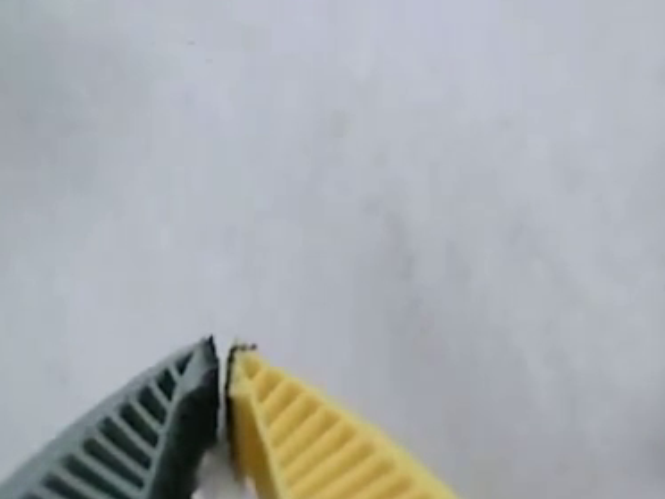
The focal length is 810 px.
<question>Which one's further back, the spot at (379, 458) or the spot at (308, 138)?</question>
<answer>the spot at (308, 138)</answer>
<question>Find the distance between the spot at (170, 138) and the camera.</question>
<answer>about 22.1 cm</answer>
<question>Work out how far the spot at (583, 276) is from the spot at (379, 458).</question>
<answer>about 14.1 cm</answer>
<question>If I'm looking through this camera, how far away is the spot at (583, 276)?</question>
<answer>about 22.9 cm</answer>
<question>How far is the spot at (235, 79) from me, looking through this camera?</question>
<answer>about 22.3 cm</answer>
<question>the spot at (365, 204) further than 30 cm from cam
Write 1 for yes and 0 for no.</question>
<answer>0</answer>
